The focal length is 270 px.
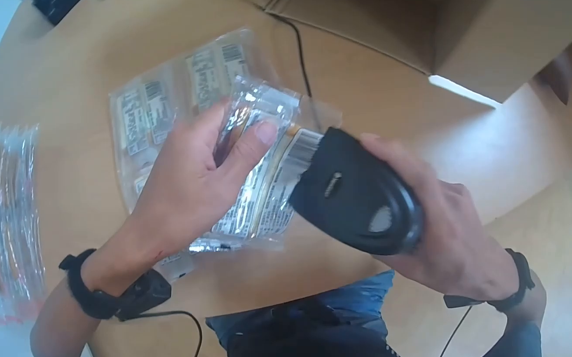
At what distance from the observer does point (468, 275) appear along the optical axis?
157mm

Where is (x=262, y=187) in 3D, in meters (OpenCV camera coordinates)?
(-0.020, 0.008, 0.225)

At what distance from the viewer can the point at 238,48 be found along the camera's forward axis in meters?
0.346

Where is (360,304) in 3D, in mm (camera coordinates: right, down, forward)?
(148, 253, 479)

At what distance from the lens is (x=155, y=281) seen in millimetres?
219

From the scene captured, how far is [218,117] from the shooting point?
0.586 feet

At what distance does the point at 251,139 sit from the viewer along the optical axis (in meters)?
0.188

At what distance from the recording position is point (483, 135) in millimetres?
322

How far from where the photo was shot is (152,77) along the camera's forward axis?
1.120 feet

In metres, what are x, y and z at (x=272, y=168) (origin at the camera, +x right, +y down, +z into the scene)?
(-0.011, -0.008, 0.223)

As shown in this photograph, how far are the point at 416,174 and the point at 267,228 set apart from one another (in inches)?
5.54

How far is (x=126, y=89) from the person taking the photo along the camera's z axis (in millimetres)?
338

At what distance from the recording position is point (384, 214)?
0.153 m
